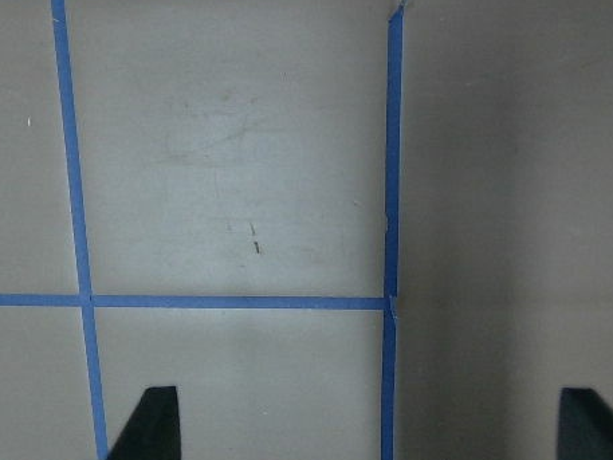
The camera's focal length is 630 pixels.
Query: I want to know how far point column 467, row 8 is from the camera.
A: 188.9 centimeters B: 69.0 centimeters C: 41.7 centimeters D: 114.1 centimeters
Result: C
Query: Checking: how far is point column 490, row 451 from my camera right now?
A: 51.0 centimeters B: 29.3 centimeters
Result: A
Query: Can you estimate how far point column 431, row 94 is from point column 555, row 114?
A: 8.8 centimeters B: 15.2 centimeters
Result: A
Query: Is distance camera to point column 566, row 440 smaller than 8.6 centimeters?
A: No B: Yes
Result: A
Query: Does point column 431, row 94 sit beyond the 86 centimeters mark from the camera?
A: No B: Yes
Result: A
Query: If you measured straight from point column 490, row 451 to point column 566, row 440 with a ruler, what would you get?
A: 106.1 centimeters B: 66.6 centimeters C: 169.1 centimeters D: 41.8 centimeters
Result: D
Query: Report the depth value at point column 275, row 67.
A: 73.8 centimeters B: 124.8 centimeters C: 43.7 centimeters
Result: C
